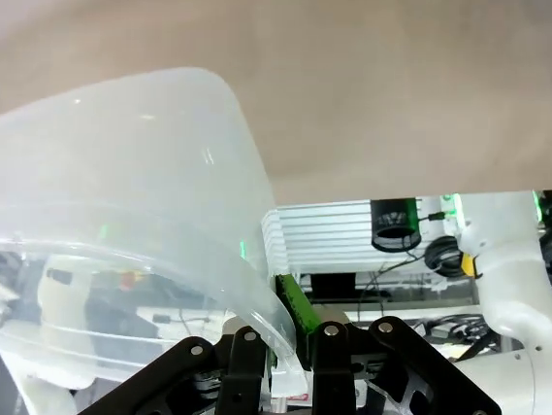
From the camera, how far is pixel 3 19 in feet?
0.672

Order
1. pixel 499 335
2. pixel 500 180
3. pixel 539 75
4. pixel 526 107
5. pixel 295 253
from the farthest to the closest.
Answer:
pixel 295 253, pixel 499 335, pixel 500 180, pixel 526 107, pixel 539 75

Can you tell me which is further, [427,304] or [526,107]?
[427,304]

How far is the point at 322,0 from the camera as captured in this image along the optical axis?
20.1cm

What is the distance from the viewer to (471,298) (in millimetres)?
782

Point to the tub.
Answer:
(136, 168)

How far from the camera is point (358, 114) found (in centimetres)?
27.9

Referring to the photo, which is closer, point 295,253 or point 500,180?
point 500,180

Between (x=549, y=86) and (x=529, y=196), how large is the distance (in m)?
0.273

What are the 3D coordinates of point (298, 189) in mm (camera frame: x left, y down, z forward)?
(-23, -19, 370)

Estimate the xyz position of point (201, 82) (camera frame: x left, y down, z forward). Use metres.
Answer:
(0.058, -0.098, 0.260)

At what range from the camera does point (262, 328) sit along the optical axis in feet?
0.373

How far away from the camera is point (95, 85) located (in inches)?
10.68

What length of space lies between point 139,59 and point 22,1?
12.0 centimetres

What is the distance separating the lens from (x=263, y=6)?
0.209 meters

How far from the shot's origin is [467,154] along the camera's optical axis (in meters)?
0.297

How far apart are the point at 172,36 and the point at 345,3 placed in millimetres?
126

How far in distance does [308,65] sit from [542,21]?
0.185 m
